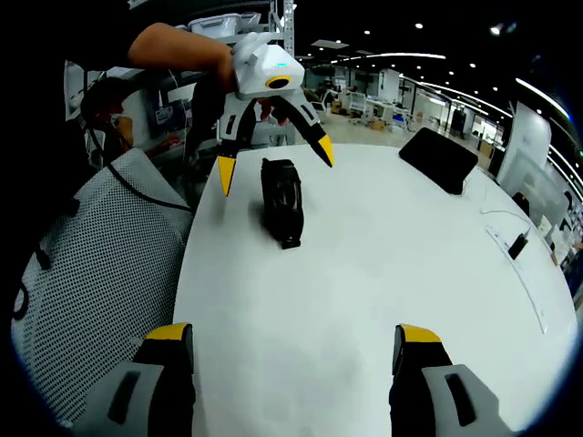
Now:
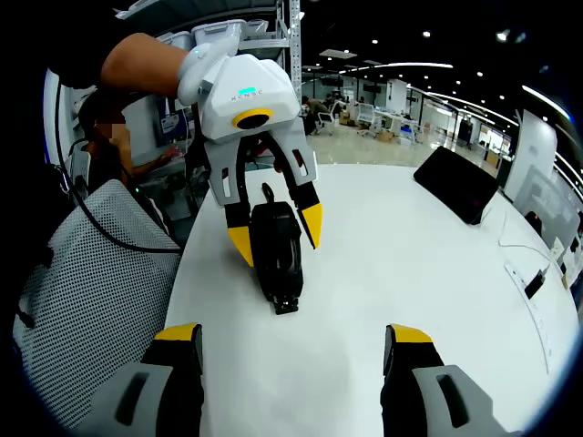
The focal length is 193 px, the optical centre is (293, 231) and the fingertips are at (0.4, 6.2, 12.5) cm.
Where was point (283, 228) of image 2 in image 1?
[288, 174]
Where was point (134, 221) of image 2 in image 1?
[154, 183]
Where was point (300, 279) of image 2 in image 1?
[301, 219]
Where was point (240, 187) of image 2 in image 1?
[243, 139]
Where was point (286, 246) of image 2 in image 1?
[291, 186]
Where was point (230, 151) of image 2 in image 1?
[243, 106]
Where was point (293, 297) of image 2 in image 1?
[297, 233]
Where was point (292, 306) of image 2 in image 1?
[296, 240]
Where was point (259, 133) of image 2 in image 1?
[272, 96]
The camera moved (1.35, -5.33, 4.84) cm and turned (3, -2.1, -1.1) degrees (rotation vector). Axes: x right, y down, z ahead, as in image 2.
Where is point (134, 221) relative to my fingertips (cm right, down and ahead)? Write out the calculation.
In image 1: (154, 183)
Lens distortion: too large to triangulate
Depth ≈ 20.1 cm
Right of the camera ≈ -21.9 cm
Down from the camera ≈ -1.4 cm
From the fingertips = (right, down, depth) − fingertips = (-21.9, -1.4, 20.1) − (0.4, 6.2, 12.5) = (-22.3, -7.6, 7.6) cm
Between the fingers? no
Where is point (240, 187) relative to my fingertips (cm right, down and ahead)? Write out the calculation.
In image 1: (243, 139)
Lens distortion: too large to triangulate
Depth ≈ 17.6 cm
Right of the camera ≈ -5.0 cm
Down from the camera ≈ -4.2 cm
From the fingertips = (right, down, depth) − fingertips = (-5.0, -4.2, 17.6) − (0.4, 6.2, 12.5) = (-5.4, -10.4, 5.1) cm
Between the fingers? no
